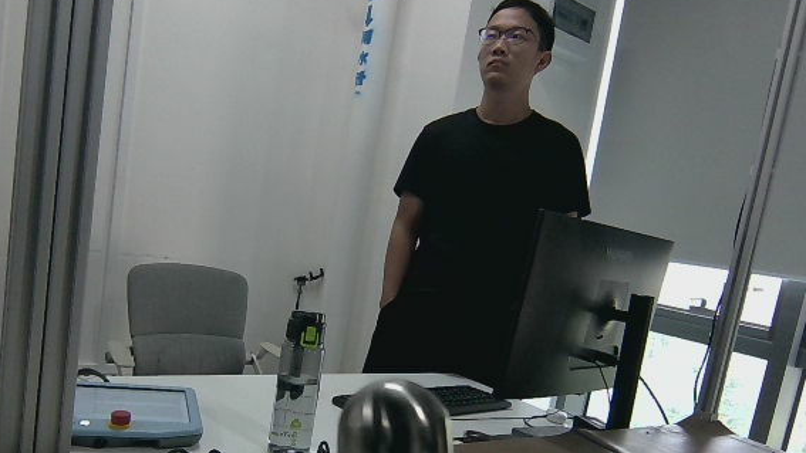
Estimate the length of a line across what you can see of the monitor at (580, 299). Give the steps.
Physical size ~ 31.6 cm
Opposite edges: (554, 395), (601, 225)
Apparent size = sqrt((601 - 554)**2 + (395 - 225)**2) = 176 px
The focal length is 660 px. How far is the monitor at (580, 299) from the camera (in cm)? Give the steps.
Depth = focal length * physical size / apparent size = 660 * 31.6 / 176 = 118.5 cm
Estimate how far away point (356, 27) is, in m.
2.784
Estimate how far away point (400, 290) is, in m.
1.910
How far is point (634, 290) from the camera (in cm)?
131.1
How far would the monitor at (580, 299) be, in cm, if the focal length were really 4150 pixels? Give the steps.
Depth = focal length * physical size / apparent size = 4150 * 31.6 / 176 = 745.1 cm
